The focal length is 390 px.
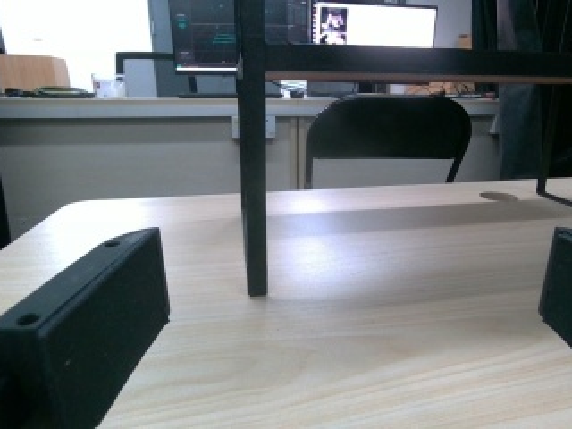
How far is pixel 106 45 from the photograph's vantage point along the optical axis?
126.08 inches

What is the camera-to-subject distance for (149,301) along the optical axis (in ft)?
0.286

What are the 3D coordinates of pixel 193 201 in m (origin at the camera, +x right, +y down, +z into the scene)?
(-0.125, -0.018, 0.546)

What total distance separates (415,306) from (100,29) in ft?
11.866

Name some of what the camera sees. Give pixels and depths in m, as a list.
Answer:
- black chair (388, 134): 1.029 m

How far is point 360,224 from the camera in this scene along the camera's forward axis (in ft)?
1.467

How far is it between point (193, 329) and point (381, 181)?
147.6cm

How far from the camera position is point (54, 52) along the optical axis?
10.600ft

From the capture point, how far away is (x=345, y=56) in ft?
0.845

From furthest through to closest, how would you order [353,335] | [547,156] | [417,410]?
[547,156]
[353,335]
[417,410]

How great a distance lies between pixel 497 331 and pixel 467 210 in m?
0.282

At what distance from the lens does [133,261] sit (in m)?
0.081

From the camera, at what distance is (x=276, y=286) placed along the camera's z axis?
31.1 cm

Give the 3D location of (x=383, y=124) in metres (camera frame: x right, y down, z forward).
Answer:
(0.258, -0.238, 1.011)

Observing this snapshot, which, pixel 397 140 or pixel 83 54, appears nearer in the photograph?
pixel 397 140

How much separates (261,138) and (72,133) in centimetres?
139.4

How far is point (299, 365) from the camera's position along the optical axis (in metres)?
0.222

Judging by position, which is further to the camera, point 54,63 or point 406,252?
point 54,63
